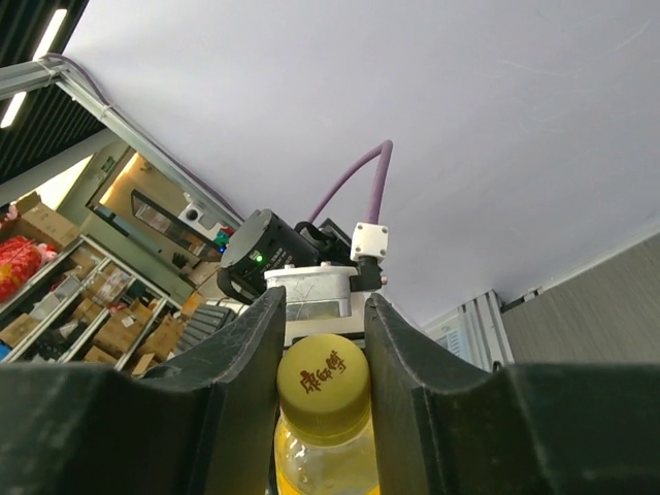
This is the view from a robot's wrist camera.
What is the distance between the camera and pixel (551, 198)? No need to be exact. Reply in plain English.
By my estimate, pixel (551, 198) is 30 inches from the camera.

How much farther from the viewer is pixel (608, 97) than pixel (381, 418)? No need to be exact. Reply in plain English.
The extra depth of pixel (608, 97) over pixel (381, 418) is 21 inches.

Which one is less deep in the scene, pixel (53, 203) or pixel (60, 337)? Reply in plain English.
Comparing how far pixel (53, 203) and pixel (60, 337) are from the camera, the nearer is pixel (60, 337).

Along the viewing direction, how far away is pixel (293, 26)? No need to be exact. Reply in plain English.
Along the camera's viewing axis, pixel (293, 26) is 25 inches out.

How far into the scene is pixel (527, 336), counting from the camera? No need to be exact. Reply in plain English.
Pixel (527, 336) has a depth from the camera of 29 inches.

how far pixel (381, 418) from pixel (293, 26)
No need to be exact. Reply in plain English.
Taking depth into account, pixel (381, 418) and pixel (293, 26) are 27 inches apart.

